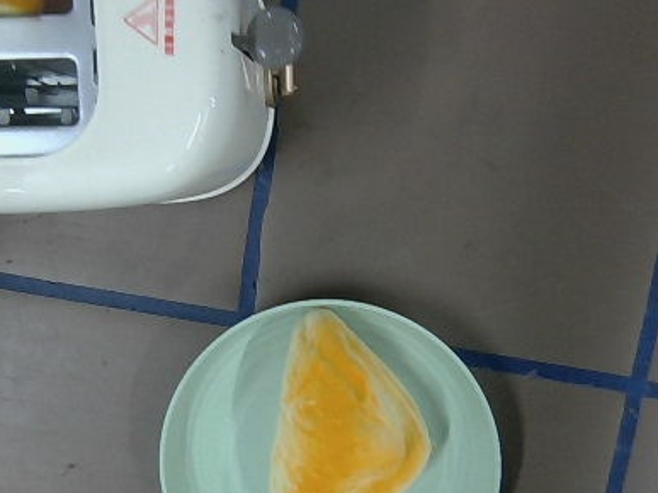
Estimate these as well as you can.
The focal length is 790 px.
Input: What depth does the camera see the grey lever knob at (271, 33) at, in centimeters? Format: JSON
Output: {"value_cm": 31.9}
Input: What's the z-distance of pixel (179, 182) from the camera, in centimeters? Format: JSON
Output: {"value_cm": 31.7}
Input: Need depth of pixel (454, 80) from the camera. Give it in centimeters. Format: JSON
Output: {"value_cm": 45.6}
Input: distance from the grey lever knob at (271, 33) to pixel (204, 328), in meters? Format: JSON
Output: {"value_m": 0.213}
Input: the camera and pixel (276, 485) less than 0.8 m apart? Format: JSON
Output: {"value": true}
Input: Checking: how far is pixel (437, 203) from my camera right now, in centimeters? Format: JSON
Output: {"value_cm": 46.3}
